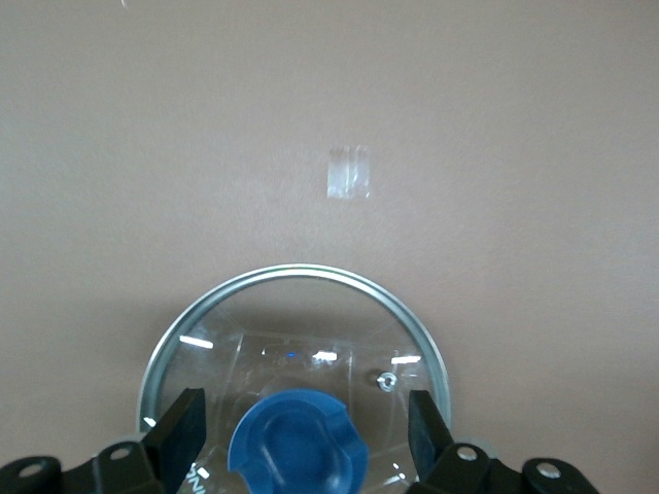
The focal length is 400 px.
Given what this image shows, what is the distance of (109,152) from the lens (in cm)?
22.1

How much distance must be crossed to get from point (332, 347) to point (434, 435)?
113 millimetres

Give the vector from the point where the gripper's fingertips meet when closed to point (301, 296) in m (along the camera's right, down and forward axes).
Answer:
(-0.008, -0.036, 0.063)

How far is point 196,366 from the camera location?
0.220 metres

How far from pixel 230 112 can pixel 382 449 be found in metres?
0.212

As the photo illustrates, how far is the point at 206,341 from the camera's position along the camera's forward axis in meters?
0.221

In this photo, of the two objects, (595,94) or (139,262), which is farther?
(595,94)

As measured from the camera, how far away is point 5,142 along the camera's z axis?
0.217 m

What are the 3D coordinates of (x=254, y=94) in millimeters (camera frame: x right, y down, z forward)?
(-45, -91, 229)

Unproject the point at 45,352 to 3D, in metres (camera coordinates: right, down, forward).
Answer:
(-0.156, 0.055, 0.216)

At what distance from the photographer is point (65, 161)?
0.219 meters

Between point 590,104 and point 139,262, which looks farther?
point 590,104

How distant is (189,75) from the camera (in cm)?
22.6

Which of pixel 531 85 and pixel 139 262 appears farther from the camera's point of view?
pixel 531 85

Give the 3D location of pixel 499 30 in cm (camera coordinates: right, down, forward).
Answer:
(10.2, -13.6, 24.2)

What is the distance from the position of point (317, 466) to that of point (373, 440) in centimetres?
6.4

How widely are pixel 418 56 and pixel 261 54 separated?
93 millimetres

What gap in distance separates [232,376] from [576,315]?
20.7 cm

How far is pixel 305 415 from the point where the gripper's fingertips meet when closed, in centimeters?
1.3

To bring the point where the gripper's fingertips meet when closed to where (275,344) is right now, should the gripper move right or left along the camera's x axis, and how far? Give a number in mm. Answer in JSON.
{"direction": "left", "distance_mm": 22}

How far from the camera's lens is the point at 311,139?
0.231 meters

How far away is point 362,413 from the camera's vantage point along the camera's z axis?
8.92 inches

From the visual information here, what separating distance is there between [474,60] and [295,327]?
193 mm

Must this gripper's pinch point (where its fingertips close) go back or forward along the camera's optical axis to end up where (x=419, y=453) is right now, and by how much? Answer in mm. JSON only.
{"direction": "back", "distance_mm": 34}

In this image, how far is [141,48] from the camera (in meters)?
0.224
